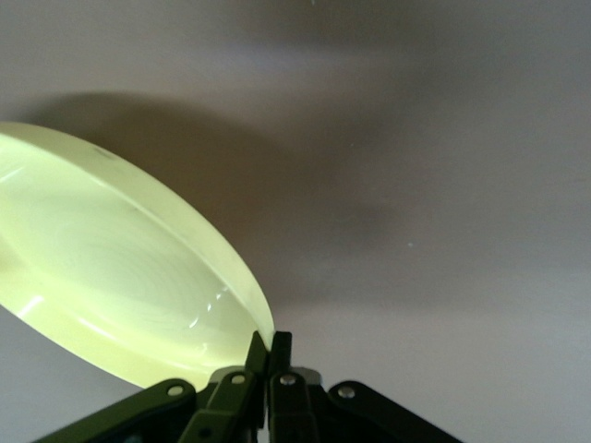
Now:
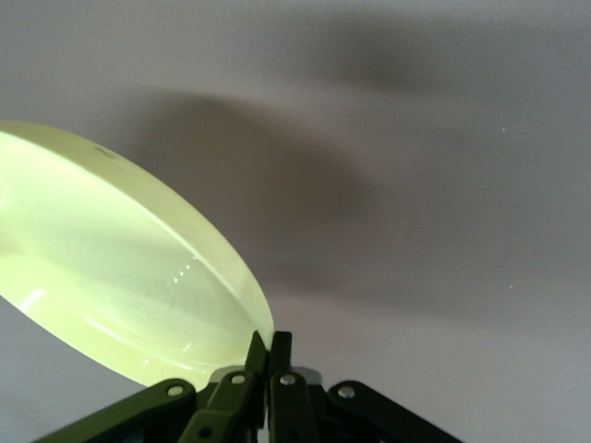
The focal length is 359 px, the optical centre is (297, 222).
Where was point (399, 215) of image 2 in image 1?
[224, 172]
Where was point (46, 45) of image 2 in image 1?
out of view
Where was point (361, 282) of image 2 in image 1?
hidden
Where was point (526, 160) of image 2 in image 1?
[369, 54]
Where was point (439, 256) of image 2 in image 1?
[299, 219]
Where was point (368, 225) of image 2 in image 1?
[190, 193]
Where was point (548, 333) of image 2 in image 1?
[474, 297]
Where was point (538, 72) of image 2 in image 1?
out of view
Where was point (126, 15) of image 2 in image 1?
out of view
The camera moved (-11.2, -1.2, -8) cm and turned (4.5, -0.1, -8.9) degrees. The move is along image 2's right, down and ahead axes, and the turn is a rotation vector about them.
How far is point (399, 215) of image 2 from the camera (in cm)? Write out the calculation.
Match in image 1: (224, 172)
Lens distortion: small
Without the rotation = (224, 172) rotated by (-4.5, 0.1, 8.9) degrees = (232, 190)
Shift in x = 232 - 399 = -167 px
Pixels from centre = 232 - 297 = -65 px
Depth = (focal length * move right - pixels from centre * move ahead) / shift = (359 * (-11.2) - (-65) * (-8)) / (-167) = (-4020.8 - 520) / (-167) = -4540.8 / (-167) = 27.2 cm
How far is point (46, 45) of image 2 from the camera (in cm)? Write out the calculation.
Match in image 1: out of view, so can't triangulate
Depth ~ 24.5 cm
